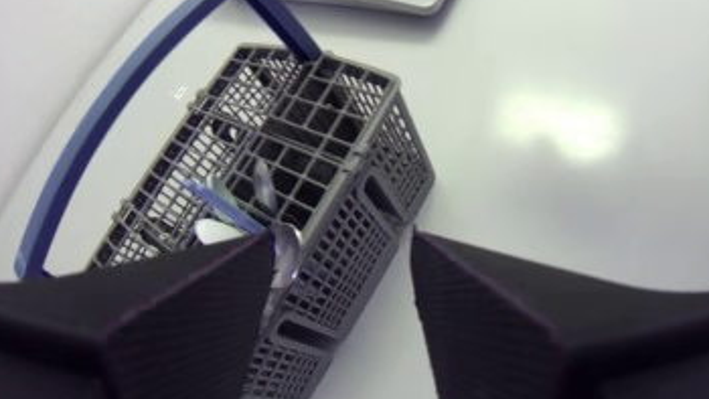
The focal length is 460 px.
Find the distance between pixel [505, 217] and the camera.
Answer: 0.327 m
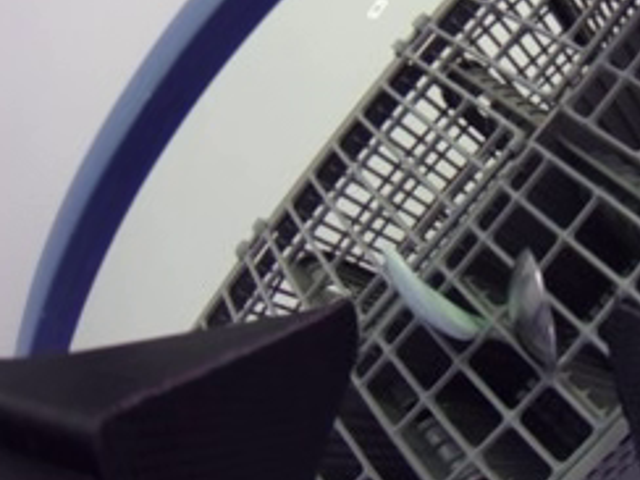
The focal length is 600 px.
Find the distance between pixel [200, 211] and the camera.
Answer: 0.516 m
